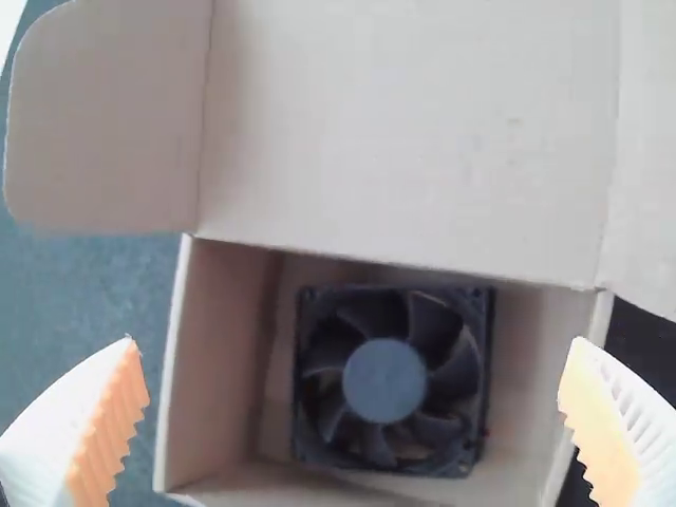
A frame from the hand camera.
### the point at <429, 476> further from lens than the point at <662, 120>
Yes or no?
yes

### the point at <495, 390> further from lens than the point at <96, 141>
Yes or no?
yes

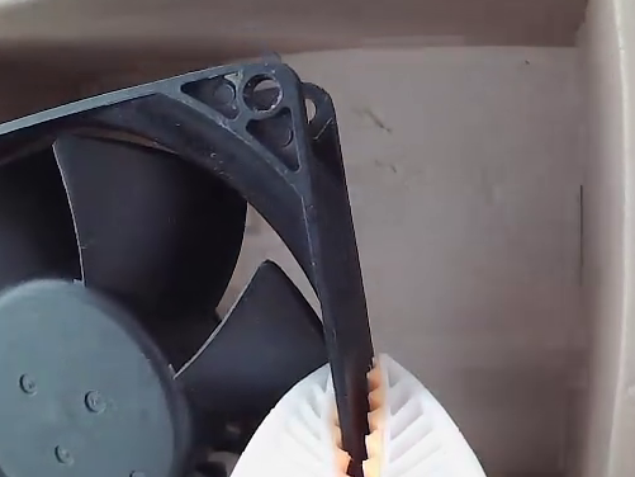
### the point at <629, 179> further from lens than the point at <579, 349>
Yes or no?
no

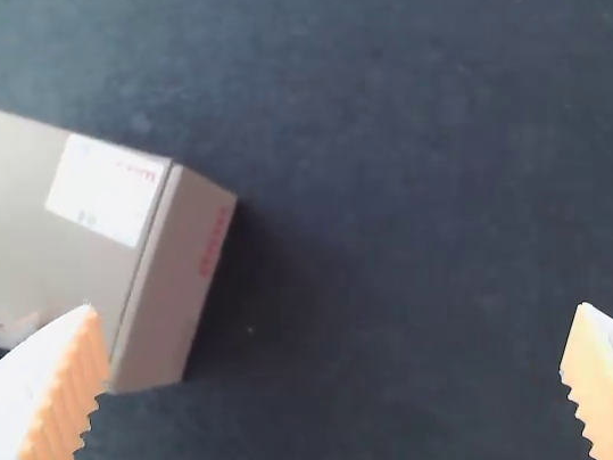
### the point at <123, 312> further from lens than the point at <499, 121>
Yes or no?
no

